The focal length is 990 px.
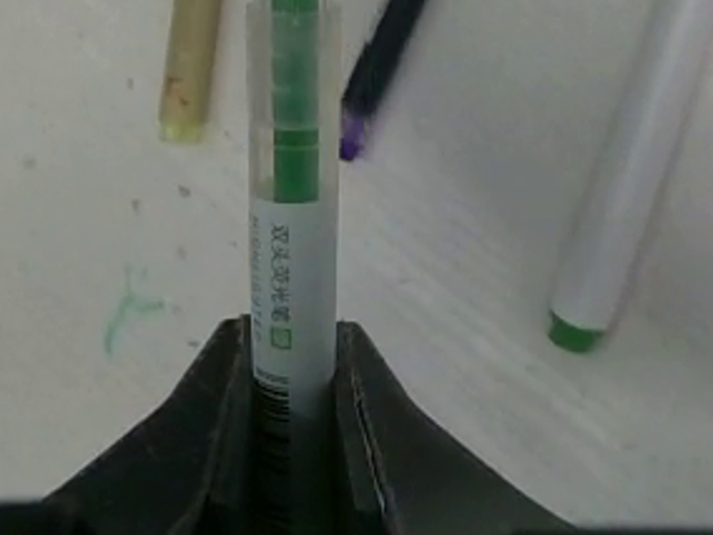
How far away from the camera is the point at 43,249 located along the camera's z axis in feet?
0.913

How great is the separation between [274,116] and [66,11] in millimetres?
184

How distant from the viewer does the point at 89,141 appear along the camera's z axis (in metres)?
0.268

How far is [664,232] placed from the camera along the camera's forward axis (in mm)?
222

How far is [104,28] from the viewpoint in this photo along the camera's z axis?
0.261m

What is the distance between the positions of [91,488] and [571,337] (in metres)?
0.157

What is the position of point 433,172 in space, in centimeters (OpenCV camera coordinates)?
(1.8, -2.3, 23.7)

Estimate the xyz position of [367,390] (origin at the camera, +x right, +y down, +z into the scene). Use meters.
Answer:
(0.001, 0.013, 0.111)

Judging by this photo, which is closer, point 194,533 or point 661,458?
point 194,533

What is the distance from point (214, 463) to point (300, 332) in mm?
25

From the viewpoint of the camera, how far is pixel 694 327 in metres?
0.224

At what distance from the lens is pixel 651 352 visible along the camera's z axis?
0.746ft

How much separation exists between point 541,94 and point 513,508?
15.9 cm

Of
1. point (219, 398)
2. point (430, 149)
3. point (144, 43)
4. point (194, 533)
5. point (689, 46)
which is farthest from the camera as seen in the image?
point (144, 43)

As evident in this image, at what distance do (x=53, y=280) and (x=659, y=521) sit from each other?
0.556 feet

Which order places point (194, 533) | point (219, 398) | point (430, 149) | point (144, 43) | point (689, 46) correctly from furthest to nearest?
point (144, 43) → point (430, 149) → point (689, 46) → point (219, 398) → point (194, 533)

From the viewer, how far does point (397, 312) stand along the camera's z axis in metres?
0.246

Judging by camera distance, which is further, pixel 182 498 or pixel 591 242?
pixel 591 242

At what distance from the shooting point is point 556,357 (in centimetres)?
23.5

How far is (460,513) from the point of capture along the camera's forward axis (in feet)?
0.259

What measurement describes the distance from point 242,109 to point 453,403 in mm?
90

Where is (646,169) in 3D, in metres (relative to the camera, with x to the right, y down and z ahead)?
(0.063, -0.022, 0.217)

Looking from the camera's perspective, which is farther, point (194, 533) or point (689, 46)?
point (689, 46)
